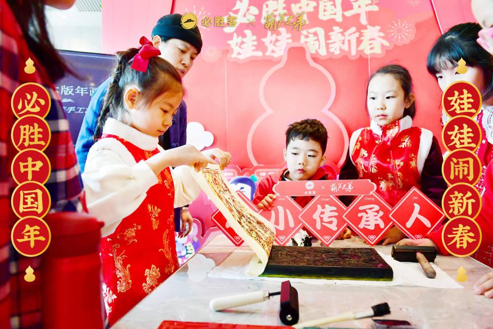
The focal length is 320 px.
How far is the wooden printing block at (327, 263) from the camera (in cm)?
91.3
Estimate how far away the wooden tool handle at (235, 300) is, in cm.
70.3
